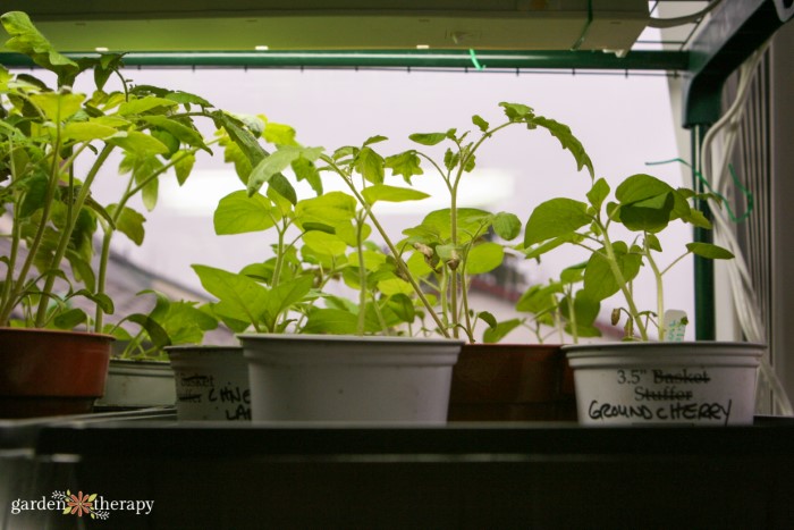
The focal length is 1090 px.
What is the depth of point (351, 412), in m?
0.451
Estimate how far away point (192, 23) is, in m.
0.689
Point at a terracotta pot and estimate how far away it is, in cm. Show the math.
Position in the image: (512, 384)
Edge pixels: (452, 384), (573, 385)
Size in the image = sqrt((573 - 452)^2 + (385 - 384)^2) = 121 px
Actual size: about 5.9 cm
Depth = focal length * actual size / size in the image = 1090 * 5.9 / 121 = 53.1 cm
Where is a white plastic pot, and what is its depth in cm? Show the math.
Position in the image: (349, 377)
Edge pixels: (250, 377), (449, 379)
Size in the image = sqrt((449 - 250)^2 + (379 - 377)^2) = 199 px
Actual size: about 8.3 cm
Depth = focal length * actual size / size in the image = 1090 * 8.3 / 199 = 45.5 cm
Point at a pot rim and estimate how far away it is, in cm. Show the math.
Position in the image: (347, 338)
Edge pixels: (238, 336), (463, 341)
Size in the image = sqrt((463 - 238)^2 + (341 - 336)^2) = 225 px
Actual size: about 9.3 cm
Depth = focal length * actual size / size in the image = 1090 * 9.3 / 225 = 45.1 cm
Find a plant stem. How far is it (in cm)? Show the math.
Position in the image: (70, 228)
Edge pixels: (36, 326), (107, 144)
Size in the image = sqrt((107 - 36)^2 + (326 - 144)^2) = 195 px
Actual size: about 10.1 cm
Depth = focal length * actual size / size in the image = 1090 * 10.1 / 195 = 56.5 cm
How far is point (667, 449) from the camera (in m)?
0.411
